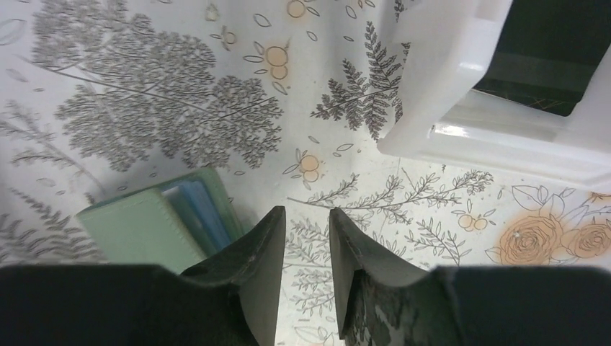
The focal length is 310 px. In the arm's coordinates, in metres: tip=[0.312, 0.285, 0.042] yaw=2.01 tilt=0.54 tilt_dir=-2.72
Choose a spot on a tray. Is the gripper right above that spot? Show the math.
Tray: at (447, 79)
Where the gripper would land: (307, 186)
Error right in the picture ≈ 0.043 m
Error up in the picture ≈ 0.063 m
Picture right, in the arm's axes = (cos(yaw), sin(yaw)) = (cos(2.01), sin(2.01)) = (-0.425, 0.905)
Picture up, in the arm's axes = (-sin(yaw), cos(yaw)) = (-0.905, -0.425)
Move = error right · picture right + error up · picture up = 0.043 · (-0.425, 0.905) + 0.063 · (-0.905, -0.425) = (-0.075, 0.012) m
New position = tip + move = (0.312, 0.285) + (-0.075, 0.012) = (0.237, 0.297) m
Length of the move = √((-0.075)² + 0.012²) = 0.076 m
Lined up (within 0.02 m)? 0.076 ≥ 0.02, so no
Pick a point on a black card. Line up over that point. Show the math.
Black card: at (555, 50)
Where the gripper would land: (307, 186)
Error right in the picture ≈ 0.124 m
Error up in the picture ≈ 0.074 m
Picture right, in the arm's axes = (cos(yaw), sin(yaw)) = (cos(2.01), sin(2.01)) = (-0.425, 0.905)
Picture up, in the arm's axes = (-sin(yaw), cos(yaw)) = (-0.905, -0.425)
Move = error right · picture right + error up · picture up = 0.124 · (-0.425, 0.905) + 0.074 · (-0.905, -0.425) = (-0.120, 0.081) m
New position = tip + move = (0.312, 0.285) + (-0.120, 0.081) = (0.192, 0.366) m
Length of the move = √((-0.120)² + 0.081²) = 0.145 m
Lined up already (within 0.02 m)? 0.145 ≥ 0.02, so no
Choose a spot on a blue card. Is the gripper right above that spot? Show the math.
Blue card: at (200, 209)
Where the gripper would land: (307, 186)
Error right in the picture ≈ -0.060 m
Error up in the picture ≈ -0.007 m
Picture right, in the arm's axes = (cos(yaw), sin(yaw)) = (cos(2.01), sin(2.01)) = (-0.425, 0.905)
Picture up, in the arm's axes = (-sin(yaw), cos(yaw)) = (-0.905, -0.425)
Move = error right · picture right + error up · picture up = -0.060 · (-0.425, 0.905) + (-0.007) · (-0.905, -0.425) = (0.032, -0.051) m
New position = tip + move = (0.312, 0.285) + (0.032, -0.051) = (0.344, 0.234) m
Length of the move = √(0.032² + (-0.051)²) = 0.060 m
Lined up (within 0.02 m)? 0.060 ≥ 0.02, so no
